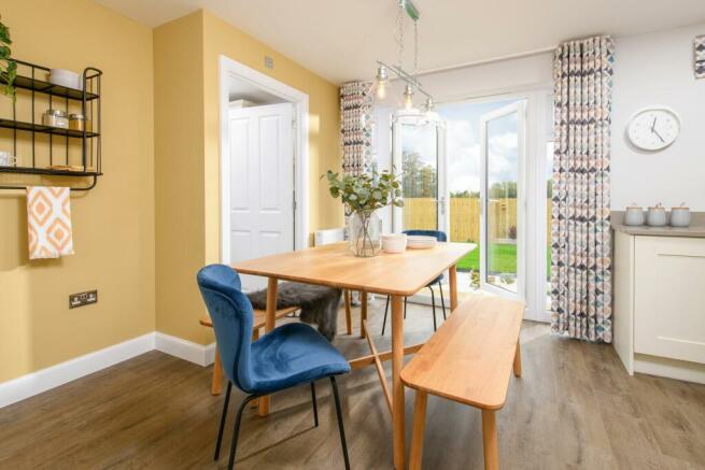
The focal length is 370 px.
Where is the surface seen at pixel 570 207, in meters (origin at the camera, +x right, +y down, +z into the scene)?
(1.79, -0.23, 3.02)

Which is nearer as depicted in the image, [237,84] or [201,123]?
[201,123]

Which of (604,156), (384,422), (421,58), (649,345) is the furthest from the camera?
(421,58)

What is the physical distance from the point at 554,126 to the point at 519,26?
2.77 feet

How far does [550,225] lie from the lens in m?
3.38

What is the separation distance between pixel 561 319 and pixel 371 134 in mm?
2565

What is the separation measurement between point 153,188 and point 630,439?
3354 millimetres

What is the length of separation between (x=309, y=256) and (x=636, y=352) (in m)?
2.26

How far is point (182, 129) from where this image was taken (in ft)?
8.80

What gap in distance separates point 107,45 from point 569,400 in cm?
369

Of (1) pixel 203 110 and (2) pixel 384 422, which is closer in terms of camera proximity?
(2) pixel 384 422

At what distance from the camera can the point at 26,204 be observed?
2150 millimetres

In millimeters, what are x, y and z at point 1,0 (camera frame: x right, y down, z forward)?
(-1918, -1282, 2012)

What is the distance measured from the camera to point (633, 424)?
6.18 ft

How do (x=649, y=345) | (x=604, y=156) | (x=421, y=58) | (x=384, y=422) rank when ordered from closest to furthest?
1. (x=384, y=422)
2. (x=649, y=345)
3. (x=604, y=156)
4. (x=421, y=58)

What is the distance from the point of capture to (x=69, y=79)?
2.19 metres

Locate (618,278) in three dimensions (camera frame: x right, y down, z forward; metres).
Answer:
(2.03, 0.33, 2.81)

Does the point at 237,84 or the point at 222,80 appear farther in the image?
the point at 237,84

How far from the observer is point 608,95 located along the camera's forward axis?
2.90 metres

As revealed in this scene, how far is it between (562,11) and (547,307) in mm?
2488

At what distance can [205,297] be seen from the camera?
130 centimetres

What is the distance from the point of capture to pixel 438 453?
1.66 m

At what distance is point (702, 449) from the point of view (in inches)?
66.9
